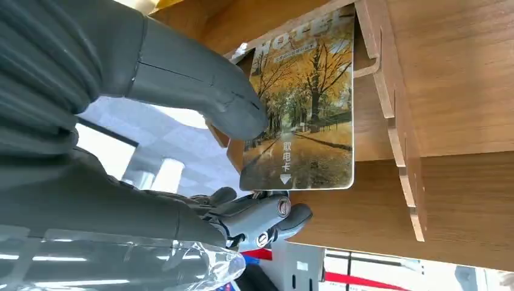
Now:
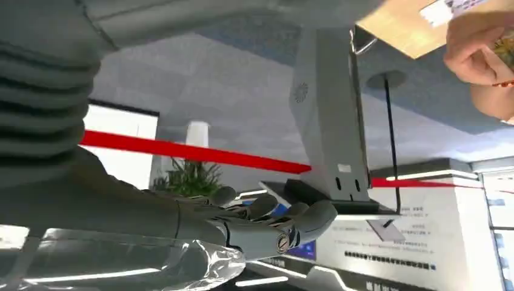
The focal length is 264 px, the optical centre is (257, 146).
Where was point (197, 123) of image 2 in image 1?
[173, 162]
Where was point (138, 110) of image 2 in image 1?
[118, 136]
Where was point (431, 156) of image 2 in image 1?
hidden
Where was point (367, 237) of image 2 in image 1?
out of view
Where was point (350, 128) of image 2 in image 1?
hidden
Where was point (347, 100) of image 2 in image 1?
hidden
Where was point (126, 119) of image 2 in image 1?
[103, 142]
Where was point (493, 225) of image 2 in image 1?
out of view
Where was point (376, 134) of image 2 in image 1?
hidden
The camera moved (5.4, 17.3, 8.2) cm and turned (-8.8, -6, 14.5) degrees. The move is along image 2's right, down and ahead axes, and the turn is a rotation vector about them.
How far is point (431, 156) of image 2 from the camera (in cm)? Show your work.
Match in image 1: hidden, so can't triangulate
Depth ≈ 406.7 cm
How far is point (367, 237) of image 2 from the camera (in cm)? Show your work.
Match in image 1: out of view, so can't triangulate
Depth ≈ 485.2 cm
